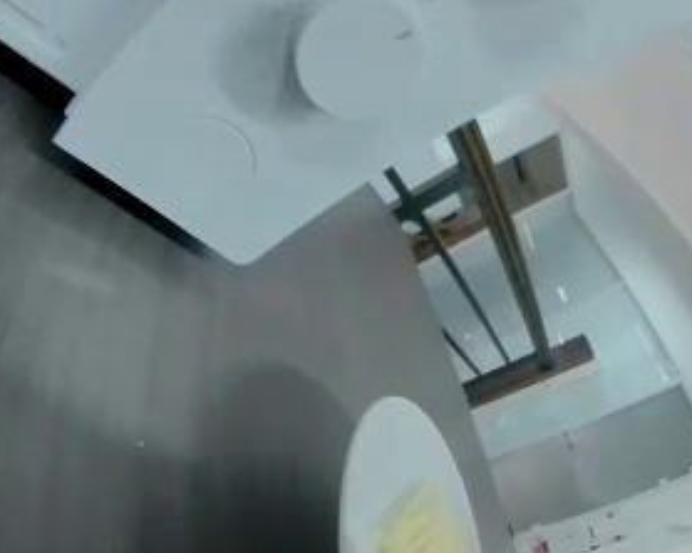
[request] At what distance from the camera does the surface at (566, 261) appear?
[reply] 444.6 cm
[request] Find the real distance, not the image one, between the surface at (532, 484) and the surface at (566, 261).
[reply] 278.4 cm
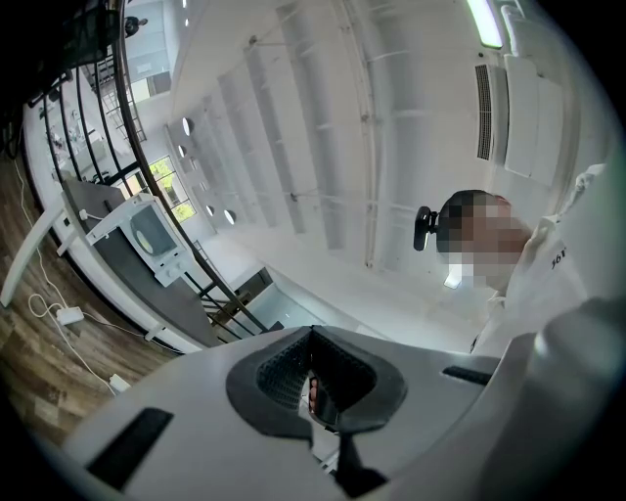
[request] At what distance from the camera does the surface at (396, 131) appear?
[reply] 158.0 cm
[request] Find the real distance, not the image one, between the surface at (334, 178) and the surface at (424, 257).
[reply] 240.6 cm
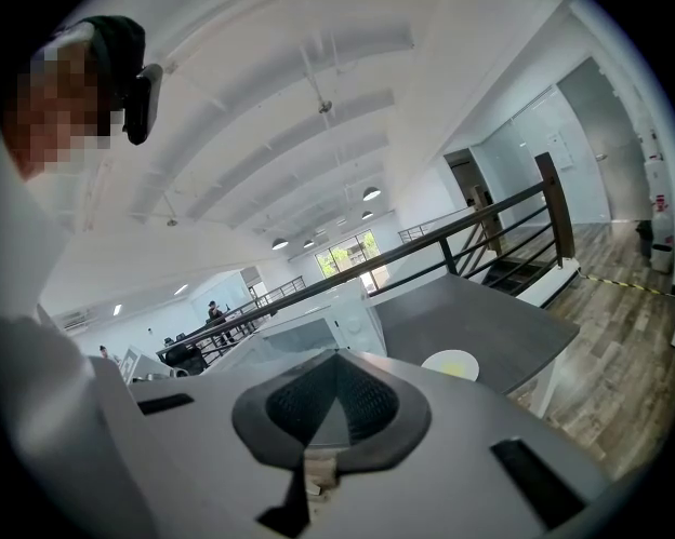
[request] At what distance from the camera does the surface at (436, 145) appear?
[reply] 249.2 cm
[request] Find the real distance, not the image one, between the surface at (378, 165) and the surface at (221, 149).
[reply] 462.1 cm
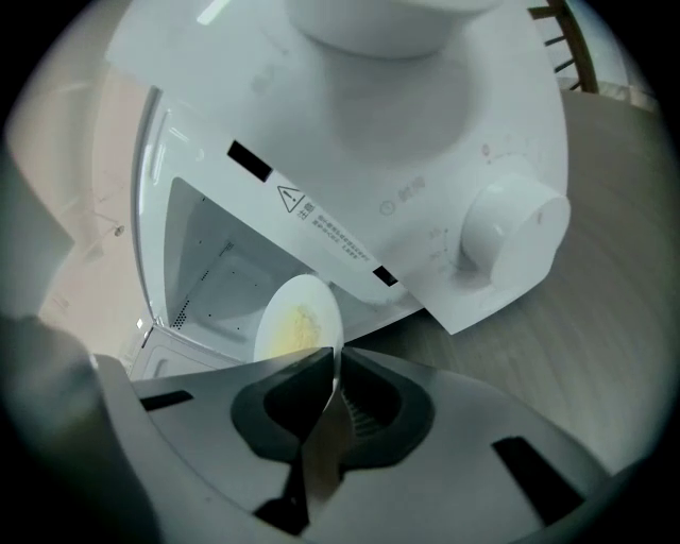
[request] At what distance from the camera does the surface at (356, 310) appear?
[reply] 16.9 cm
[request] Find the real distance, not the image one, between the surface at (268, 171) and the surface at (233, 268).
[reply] 39.5 cm
